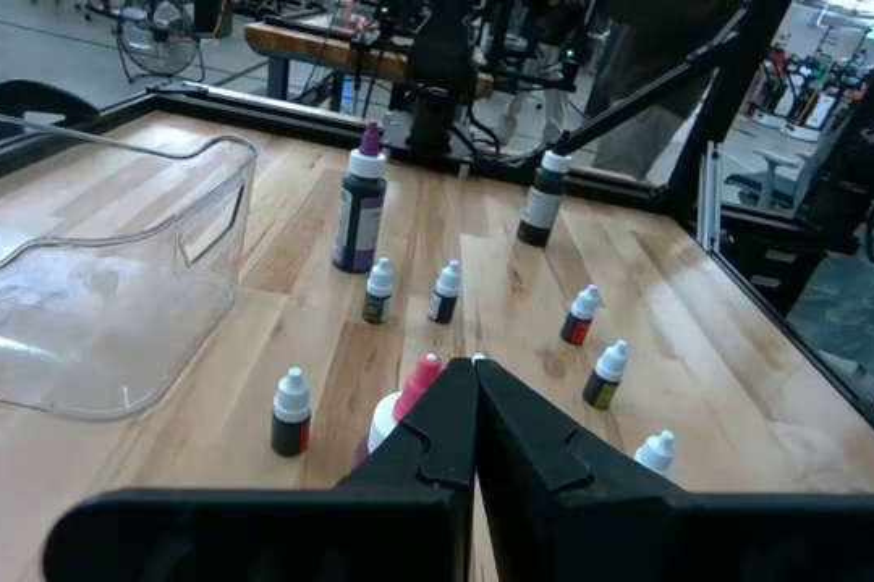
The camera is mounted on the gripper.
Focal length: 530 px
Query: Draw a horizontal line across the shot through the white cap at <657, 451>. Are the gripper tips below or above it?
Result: In the shot, the gripper tips are above the white cap at <657, 451>.
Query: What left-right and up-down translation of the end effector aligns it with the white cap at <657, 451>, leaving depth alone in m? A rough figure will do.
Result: Lining the jaws up with the white cap at <657, 451> requires a translation of 0.10 metres right and 0.11 metres down.
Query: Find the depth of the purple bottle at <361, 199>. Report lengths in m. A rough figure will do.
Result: In camera coordinates, the purple bottle at <361, 199> has a depth of 0.40 metres.
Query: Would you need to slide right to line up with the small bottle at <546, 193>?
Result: yes
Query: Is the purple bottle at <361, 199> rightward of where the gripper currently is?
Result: no
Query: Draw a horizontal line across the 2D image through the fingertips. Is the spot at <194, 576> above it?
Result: No.
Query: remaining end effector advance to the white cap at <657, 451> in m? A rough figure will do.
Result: Along the gripper's pointing direction, the white cap at <657, 451> lies ahead of the fingertips by 0.12 metres.
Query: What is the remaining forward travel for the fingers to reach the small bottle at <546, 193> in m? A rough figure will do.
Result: Along where the gripper points, the separation between its tips and the small bottle at <546, 193> is 0.43 metres.
